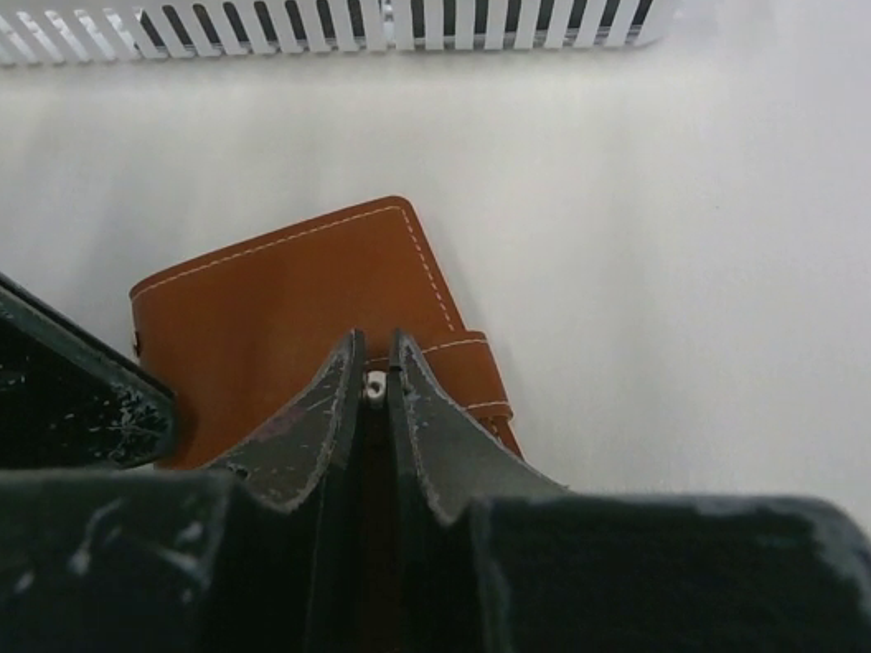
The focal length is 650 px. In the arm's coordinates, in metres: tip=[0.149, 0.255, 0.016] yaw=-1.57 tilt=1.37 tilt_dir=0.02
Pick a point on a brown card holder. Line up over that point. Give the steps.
Brown card holder: at (281, 305)
Going straight down, the gripper lands at: (385, 371)
Offset right in the picture ≈ -0.025 m
Offset up in the picture ≈ 0.015 m
Picture right, in the arm's axes = (cos(yaw), sin(yaw)) = (cos(-1.57), sin(-1.57)) = (0.001, -1.000)
Picture up, in the arm's axes = (-sin(yaw), cos(yaw)) = (1.000, 0.001)
Move = offset right × picture right + offset up × picture up = -0.025 × (0.001, -1.000) + 0.015 × (1.000, 0.001) = (0.015, 0.025) m
New position = tip + move = (0.149, 0.255) + (0.015, 0.025) = (0.164, 0.280) m
Length of the move = √(0.015² + 0.025²) = 0.029 m
Lined up before moving (within 0.02 m)? 0.029 ≥ 0.02, so no
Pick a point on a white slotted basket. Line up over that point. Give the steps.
White slotted basket: at (297, 20)
Going straight down, the gripper lands at: (385, 371)
Offset right in the picture ≈ -0.028 m
Offset up in the picture ≈ 0.115 m
Picture right, in the arm's axes = (cos(yaw), sin(yaw)) = (cos(-1.57), sin(-1.57)) = (0.001, -1.000)
Picture up, in the arm's axes = (-sin(yaw), cos(yaw)) = (1.000, 0.001)
Move = offset right × picture right + offset up × picture up = -0.028 × (0.001, -1.000) + 0.115 × (1.000, 0.001) = (0.115, 0.028) m
New position = tip + move = (0.149, 0.255) + (0.115, 0.028) = (0.264, 0.283) m
Length of the move = √(0.115² + 0.028²) = 0.118 m
Lined up before moving (within 0.02 m)? 0.118 ≥ 0.02, so no
